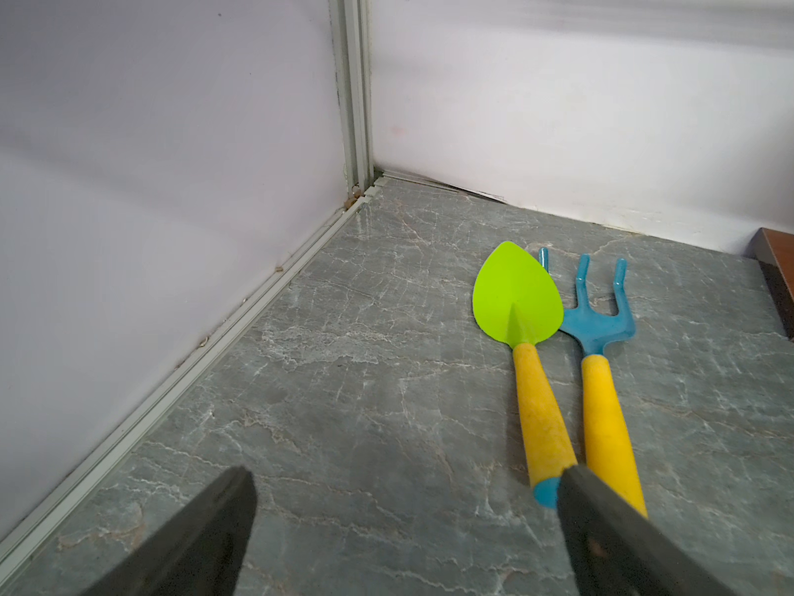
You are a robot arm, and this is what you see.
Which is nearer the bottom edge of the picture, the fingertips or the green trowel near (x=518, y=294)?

the fingertips

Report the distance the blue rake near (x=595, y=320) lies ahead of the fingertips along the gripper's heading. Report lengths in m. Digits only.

0.17

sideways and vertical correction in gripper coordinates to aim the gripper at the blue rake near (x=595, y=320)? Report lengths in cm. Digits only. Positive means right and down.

(+16, +5)

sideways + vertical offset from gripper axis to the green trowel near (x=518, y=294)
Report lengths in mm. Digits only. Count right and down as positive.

(+102, +41)

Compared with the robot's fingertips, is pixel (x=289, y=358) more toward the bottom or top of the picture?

top

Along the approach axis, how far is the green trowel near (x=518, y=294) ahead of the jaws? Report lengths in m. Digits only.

0.19

